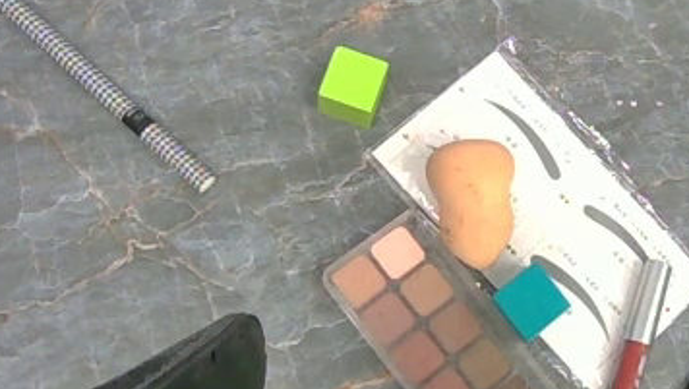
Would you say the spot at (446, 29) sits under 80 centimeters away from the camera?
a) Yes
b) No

a) Yes

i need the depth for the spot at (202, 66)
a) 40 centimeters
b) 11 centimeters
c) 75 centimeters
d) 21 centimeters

a) 40 centimeters

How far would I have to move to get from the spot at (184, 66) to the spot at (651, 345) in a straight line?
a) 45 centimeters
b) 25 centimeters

b) 25 centimeters

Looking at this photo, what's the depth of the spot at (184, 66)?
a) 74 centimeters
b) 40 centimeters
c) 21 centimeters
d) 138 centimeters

b) 40 centimeters

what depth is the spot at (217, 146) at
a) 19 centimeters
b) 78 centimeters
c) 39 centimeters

c) 39 centimeters

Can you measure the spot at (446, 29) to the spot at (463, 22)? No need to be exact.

1 centimeter

